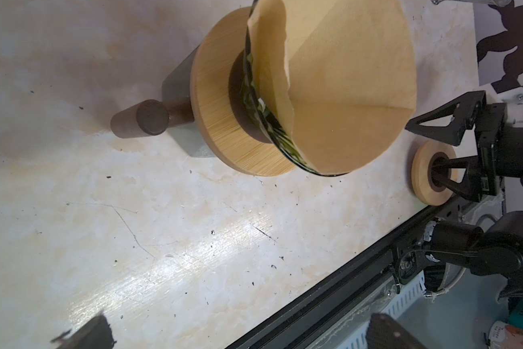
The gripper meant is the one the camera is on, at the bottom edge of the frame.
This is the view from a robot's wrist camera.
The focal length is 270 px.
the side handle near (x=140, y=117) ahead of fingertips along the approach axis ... 88 mm
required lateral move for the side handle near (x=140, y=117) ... left
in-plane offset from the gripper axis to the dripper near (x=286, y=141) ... right 22 mm, up 50 mm
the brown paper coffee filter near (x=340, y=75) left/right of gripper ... right
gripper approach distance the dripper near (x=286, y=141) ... 47 mm
